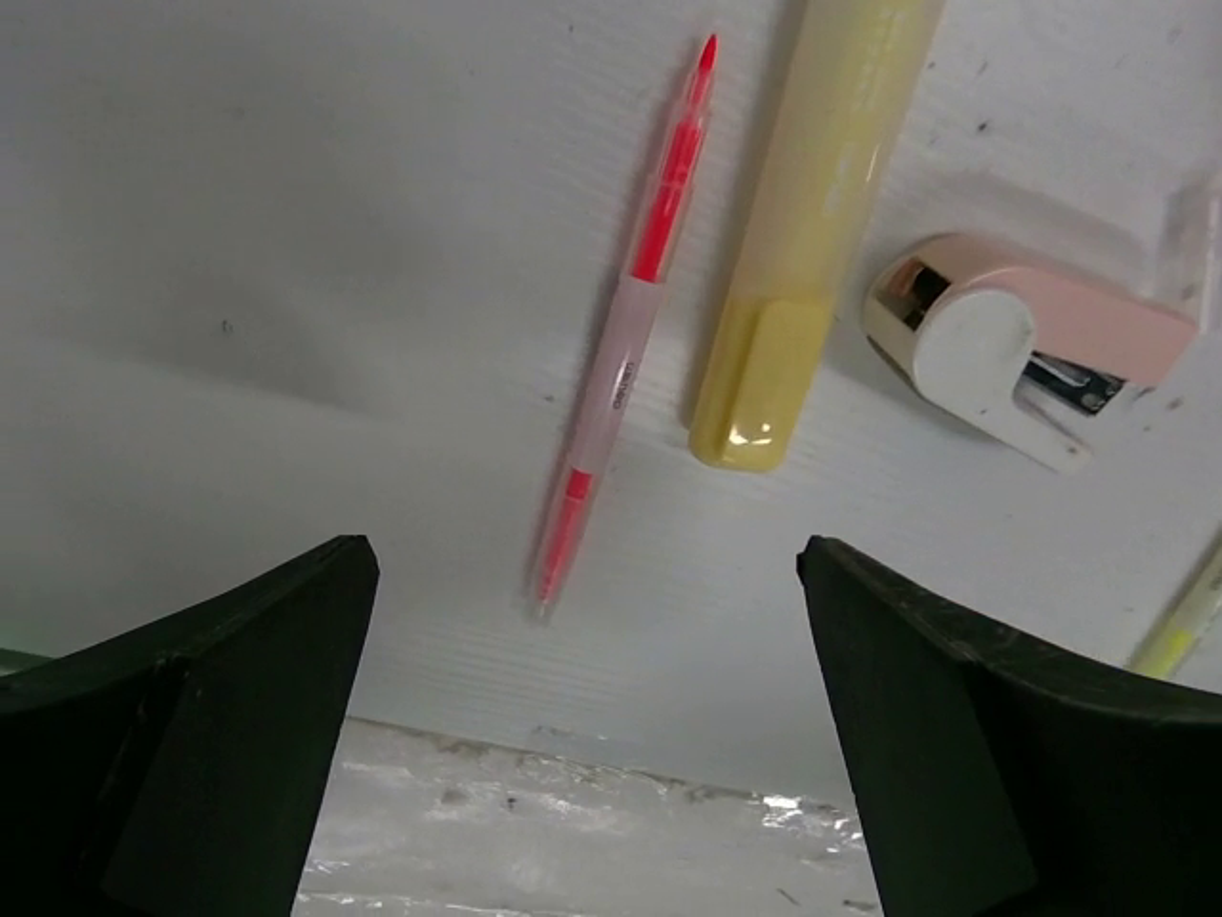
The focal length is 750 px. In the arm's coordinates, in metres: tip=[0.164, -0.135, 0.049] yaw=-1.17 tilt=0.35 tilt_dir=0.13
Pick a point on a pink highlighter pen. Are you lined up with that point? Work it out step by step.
Pink highlighter pen: at (642, 285)
Going straight down, the gripper lands at: (576, 452)
Error right in the picture ≈ 0.015 m
Error up in the picture ≈ 0.041 m
Picture right, in the arm's axes = (cos(yaw), sin(yaw)) = (cos(-1.17), sin(-1.17)) = (0.390, -0.921)
Picture up, in the arm's axes = (-sin(yaw), cos(yaw)) = (0.921, 0.390)
Move = error right × picture right + error up × picture up = 0.015 × (0.390, -0.921) + 0.041 × (0.921, 0.390) = (0.044, 0.002) m
New position = tip + move = (0.164, -0.135) + (0.044, 0.002) = (0.208, -0.133) m
Length of the move = √(0.044² + 0.002²) = 0.044 m
Lined up (within 0.02 m)? 0.044 ≥ 0.02, so no
